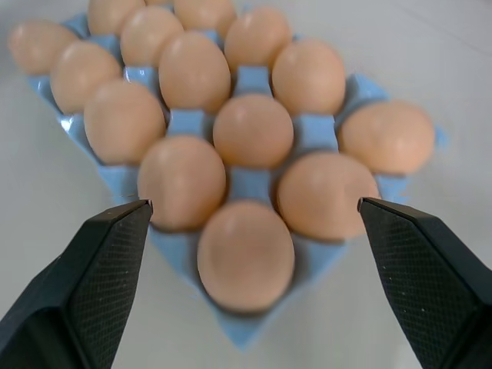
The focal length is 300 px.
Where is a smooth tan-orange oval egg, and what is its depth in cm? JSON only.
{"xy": [244, 245], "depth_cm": 11.4}
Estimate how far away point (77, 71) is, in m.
0.164
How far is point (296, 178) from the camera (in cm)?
13.5
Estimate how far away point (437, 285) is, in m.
0.063
